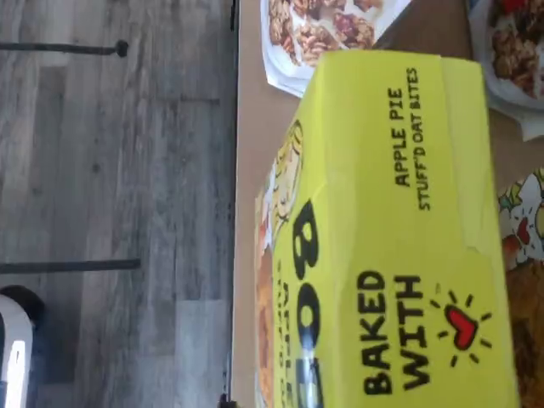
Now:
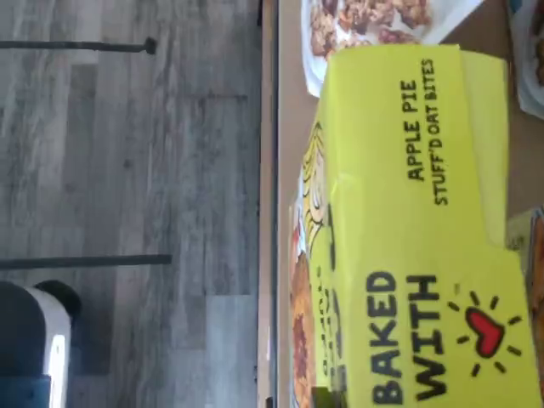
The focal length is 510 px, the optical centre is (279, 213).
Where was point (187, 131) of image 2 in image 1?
[158, 134]
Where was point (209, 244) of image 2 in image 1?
[180, 248]
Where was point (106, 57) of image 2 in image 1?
[76, 59]
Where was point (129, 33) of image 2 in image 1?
[100, 35]
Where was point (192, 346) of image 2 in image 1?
[161, 352]
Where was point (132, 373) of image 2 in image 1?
[98, 381]
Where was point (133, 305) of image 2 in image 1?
[101, 311]
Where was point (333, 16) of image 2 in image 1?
[289, 3]
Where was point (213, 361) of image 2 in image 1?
[183, 368]
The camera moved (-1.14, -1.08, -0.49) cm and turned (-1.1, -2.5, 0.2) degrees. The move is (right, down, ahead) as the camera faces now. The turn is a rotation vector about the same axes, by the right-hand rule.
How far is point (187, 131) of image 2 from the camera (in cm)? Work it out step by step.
In image 1: (158, 134)
Lens distortion: small
Without the rotation = (158, 134) rotated by (1.1, 2.5, -0.2) degrees = (181, 125)
Parallax in x = 181 - 187 = -6 px, too small to triangulate
Depth by eye ≈ 106.5 cm
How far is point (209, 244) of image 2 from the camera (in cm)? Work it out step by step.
In image 1: (180, 248)
Lens distortion: small
Without the rotation = (180, 248) rotated by (1.1, 2.5, -0.2) degrees = (203, 238)
Parallax in x = 203 - 209 = -6 px, too small to triangulate
Depth by eye ≈ 100.9 cm
